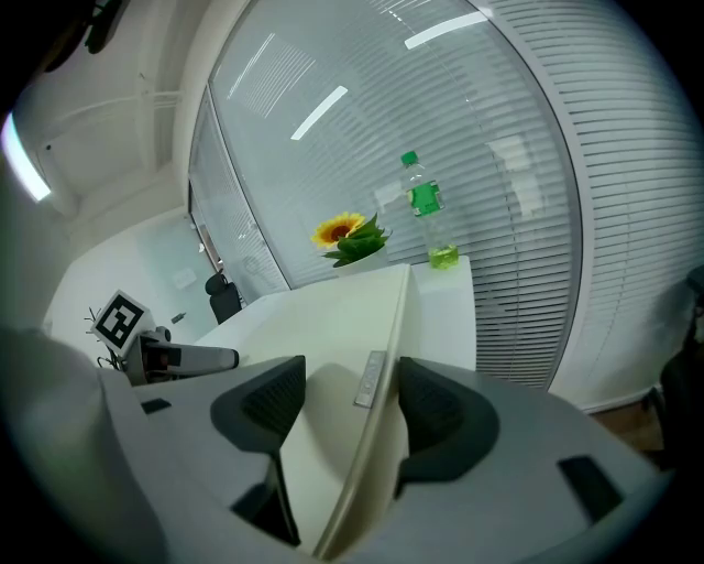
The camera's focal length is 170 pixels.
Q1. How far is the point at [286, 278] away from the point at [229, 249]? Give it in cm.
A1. About 75.7 centimeters.

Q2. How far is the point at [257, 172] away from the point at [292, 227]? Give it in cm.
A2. About 30.8 centimeters.

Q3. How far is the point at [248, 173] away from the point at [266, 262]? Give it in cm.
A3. About 46.7 centimeters.

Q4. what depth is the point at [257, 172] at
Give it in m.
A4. Looks like 0.593 meters.

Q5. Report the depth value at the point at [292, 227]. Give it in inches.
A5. It's about 25.1 inches away.

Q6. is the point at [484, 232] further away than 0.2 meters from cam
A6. Yes

